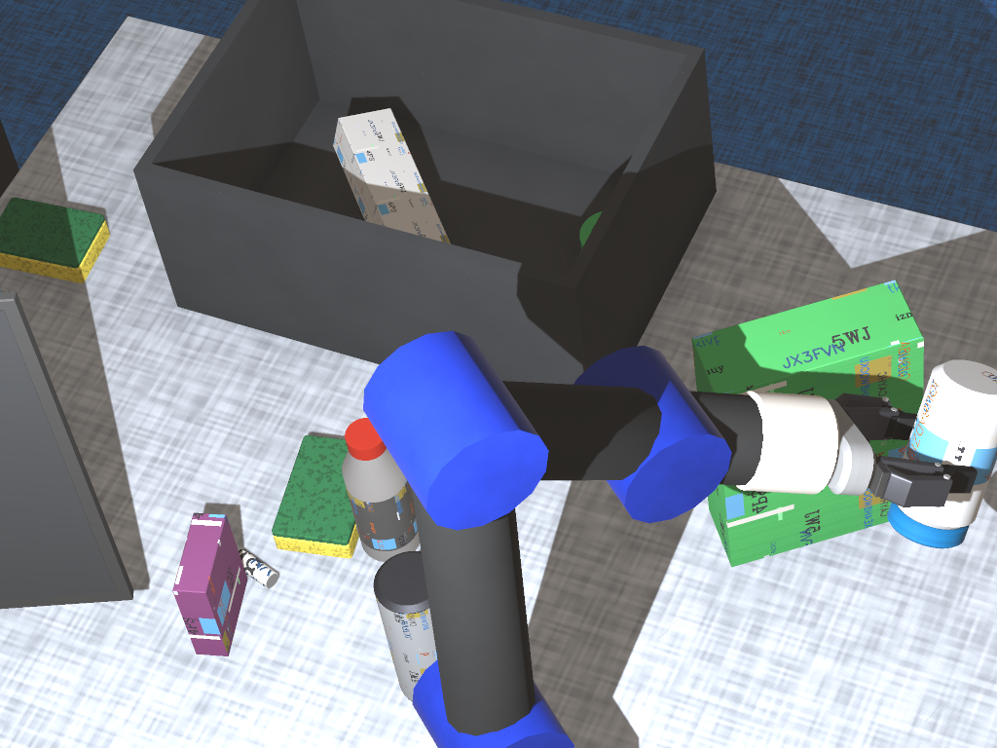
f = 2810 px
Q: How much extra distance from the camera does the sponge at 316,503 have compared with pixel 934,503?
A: approx. 0.31 m
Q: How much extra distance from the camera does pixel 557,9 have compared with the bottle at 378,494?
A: approx. 1.62 m
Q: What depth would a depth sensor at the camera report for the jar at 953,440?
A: approx. 1.89 m
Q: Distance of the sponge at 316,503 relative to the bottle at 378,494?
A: approx. 0.10 m
